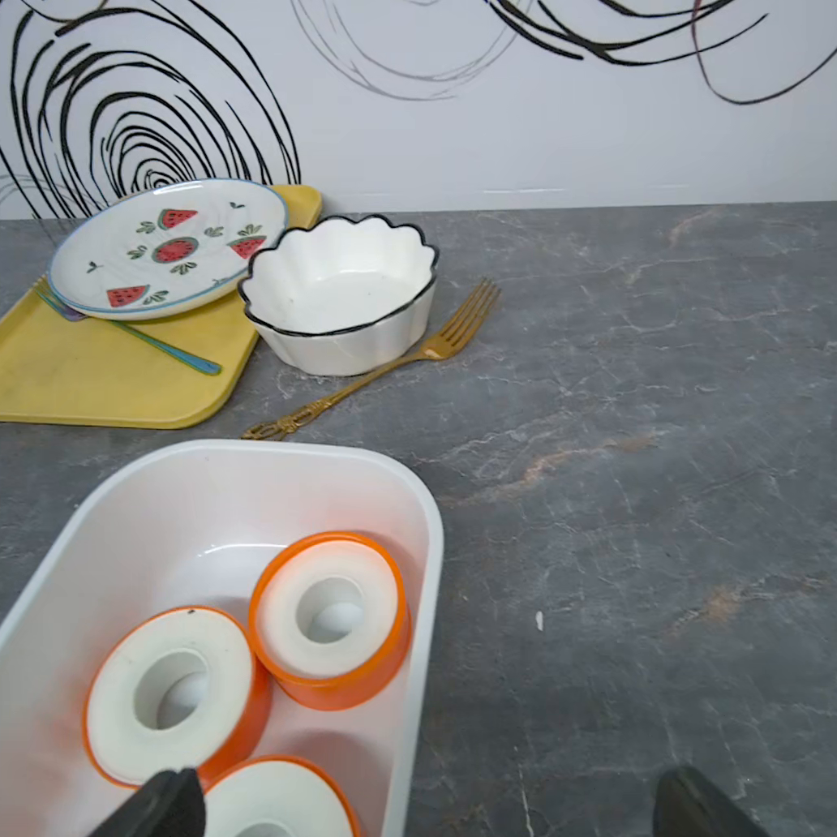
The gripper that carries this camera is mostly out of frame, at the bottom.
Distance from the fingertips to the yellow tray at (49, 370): 0.445 m.
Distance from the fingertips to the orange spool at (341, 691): 0.139 m.
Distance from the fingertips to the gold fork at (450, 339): 0.329 m.
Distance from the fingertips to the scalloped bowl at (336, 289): 0.390 m.
